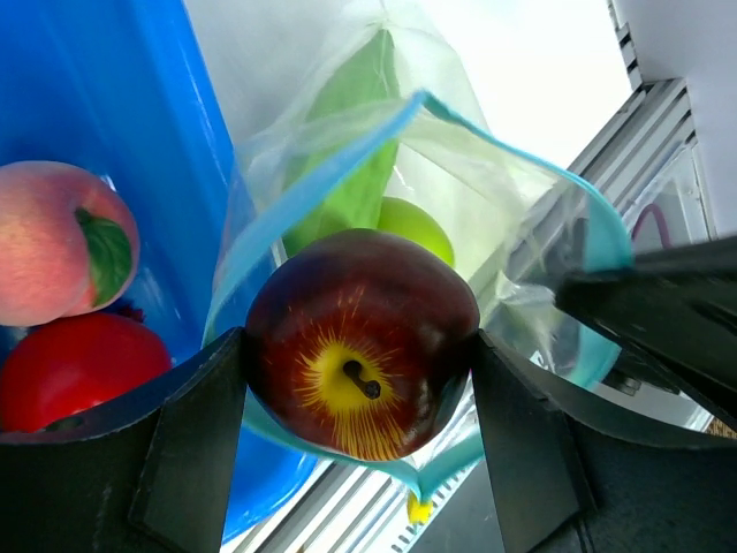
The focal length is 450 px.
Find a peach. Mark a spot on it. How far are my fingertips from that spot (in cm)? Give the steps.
Where the fingertips would meet: at (364, 339), depth ≈ 14.9 cm
Peach: at (70, 247), depth ≈ 18.5 cm
Forward = object depth − fingertip depth = 18.5 − 14.9 = 3.6 cm
Right of the fingertips ≈ -12.3 cm
Down from the fingertips ≈ -3.3 cm
Distance = √(forward² + right² + down²) = √(3.6² + (-12.3)² + (-3.3)²) = 13.2 cm
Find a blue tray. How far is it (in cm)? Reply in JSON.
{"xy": [106, 91], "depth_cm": 20.7}
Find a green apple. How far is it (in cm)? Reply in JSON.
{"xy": [403, 219], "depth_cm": 25.3}
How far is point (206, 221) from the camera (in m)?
0.171
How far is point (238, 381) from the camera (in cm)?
12.6
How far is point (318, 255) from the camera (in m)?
0.131
